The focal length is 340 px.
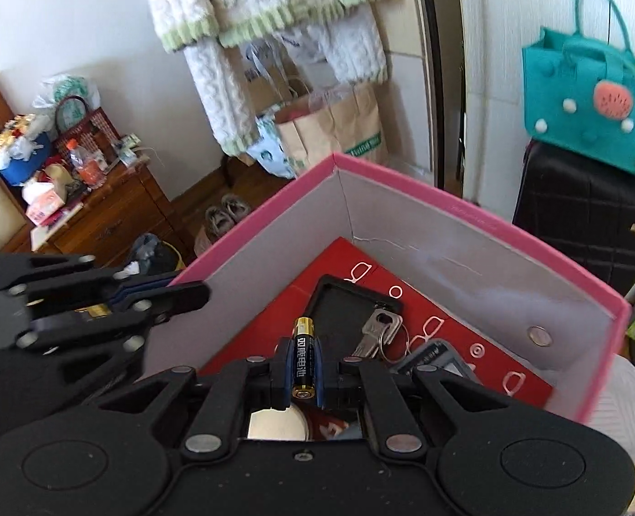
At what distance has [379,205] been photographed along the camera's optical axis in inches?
8.85

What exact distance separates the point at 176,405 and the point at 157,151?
144.8 cm

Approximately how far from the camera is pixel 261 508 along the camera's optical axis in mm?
40

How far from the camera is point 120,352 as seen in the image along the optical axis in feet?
0.41

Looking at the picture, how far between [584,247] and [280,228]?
2.262 feet

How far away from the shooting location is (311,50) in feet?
3.50

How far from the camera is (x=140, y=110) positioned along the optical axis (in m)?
1.13

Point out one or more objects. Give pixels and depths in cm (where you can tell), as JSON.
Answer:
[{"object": "battery", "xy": [304, 359]}, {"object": "case", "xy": [344, 309], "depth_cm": 23.0}]

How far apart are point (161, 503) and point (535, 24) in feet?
2.84

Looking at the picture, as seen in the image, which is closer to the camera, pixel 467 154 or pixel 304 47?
pixel 467 154

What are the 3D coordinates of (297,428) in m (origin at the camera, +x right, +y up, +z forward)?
(-0.011, -0.099, 0.180)

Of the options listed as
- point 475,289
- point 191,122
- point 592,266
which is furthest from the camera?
point 191,122

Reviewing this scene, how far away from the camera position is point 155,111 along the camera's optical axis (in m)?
1.18

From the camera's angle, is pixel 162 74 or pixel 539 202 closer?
pixel 539 202

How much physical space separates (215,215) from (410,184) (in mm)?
1250

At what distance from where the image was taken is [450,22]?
79.3 cm

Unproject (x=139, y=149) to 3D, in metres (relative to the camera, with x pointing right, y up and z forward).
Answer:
(-0.560, 0.350, 0.932)

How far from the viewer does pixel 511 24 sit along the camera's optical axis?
1.736 feet
